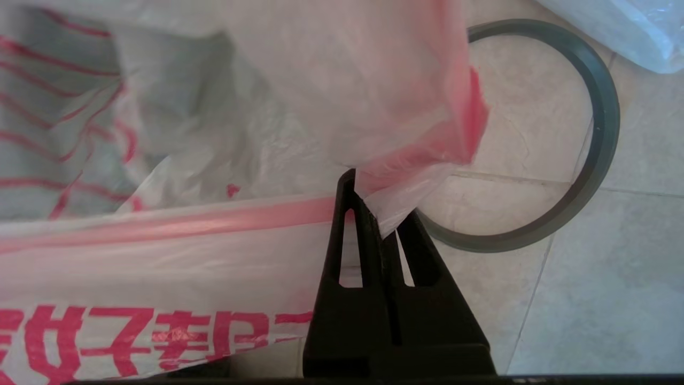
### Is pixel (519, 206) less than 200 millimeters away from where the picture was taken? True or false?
False.

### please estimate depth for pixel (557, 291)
About 45.8 centimeters.

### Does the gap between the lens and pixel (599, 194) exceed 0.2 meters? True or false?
True.

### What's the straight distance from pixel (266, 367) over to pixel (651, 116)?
About 57.5 centimeters.

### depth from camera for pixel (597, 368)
About 51.0 centimeters.

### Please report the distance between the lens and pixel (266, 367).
About 48.2 centimeters.

